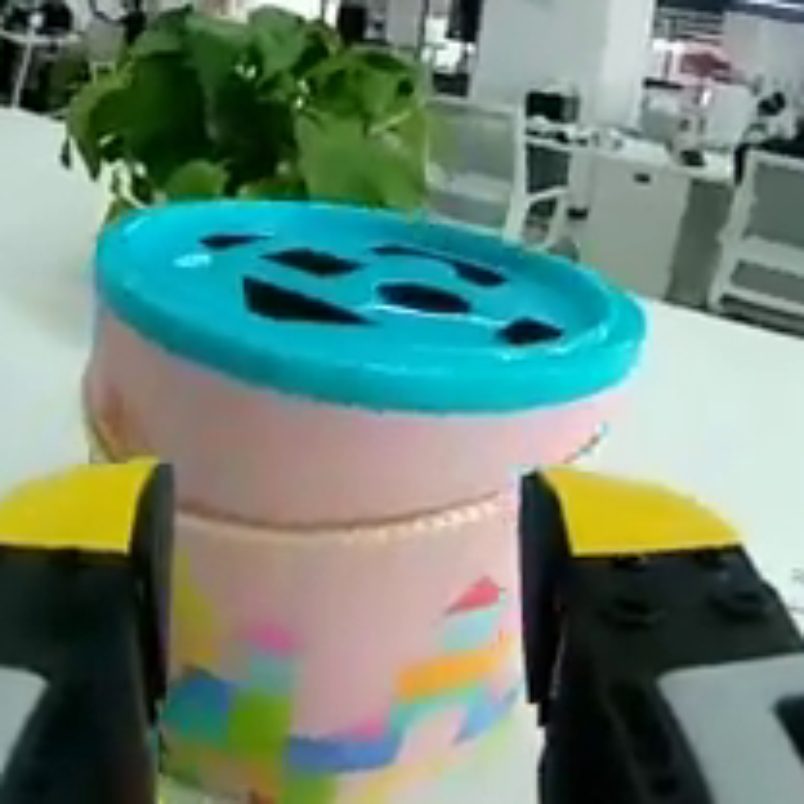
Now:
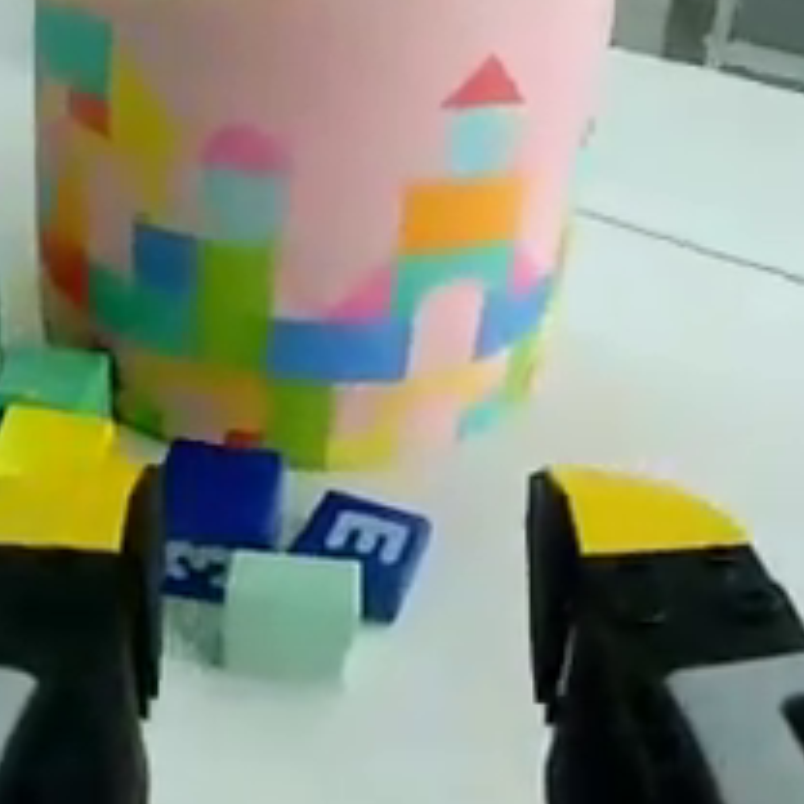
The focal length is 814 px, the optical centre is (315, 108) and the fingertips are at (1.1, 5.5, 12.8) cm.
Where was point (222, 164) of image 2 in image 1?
[255, 643]
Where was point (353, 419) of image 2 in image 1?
[352, 793]
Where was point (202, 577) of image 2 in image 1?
out of view
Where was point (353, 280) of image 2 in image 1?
[356, 716]
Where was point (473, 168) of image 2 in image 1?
[460, 648]
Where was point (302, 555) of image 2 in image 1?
out of view
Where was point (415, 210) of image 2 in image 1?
[410, 677]
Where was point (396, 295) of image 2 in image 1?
[391, 721]
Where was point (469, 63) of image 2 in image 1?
[464, 584]
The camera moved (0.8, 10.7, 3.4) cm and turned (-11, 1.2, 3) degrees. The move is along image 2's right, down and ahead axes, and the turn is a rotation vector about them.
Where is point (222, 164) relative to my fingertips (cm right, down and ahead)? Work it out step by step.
Match in image 1: (255, 643)
Lens distortion: too large to triangulate
Estimated depth ≈ 20.1 cm
Right of the camera = (x − centre x) × depth / focal length = (222 − 315) × 20.1 / 814 = -2.3 cm
Down from the camera = (y − centre y) × depth / focal length = (164 − 108) × 20.1 / 814 = 1.4 cm
From the fingertips = (right, down, depth) − fingertips = (-2.3, 1.4, 20.1) − (1.1, 5.5, 12.8) = (-3.4, -4.1, 7.3) cm
Between the fingers? no
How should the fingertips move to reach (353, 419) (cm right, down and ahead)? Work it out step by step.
Match in image 1: (352, 793)
Lens distortion: too large to triangulate
Estimated depth ≈ 22.2 cm
Right of the camera ≈ 1.1 cm
Down from the camera ≈ 8.9 cm
From the fingertips = (right, down, depth) − fingertips = (1.1, 8.9, 22.2) − (1.1, 5.5, 12.8) = (0.0, 3.4, 9.4) cm
Between the fingers? no
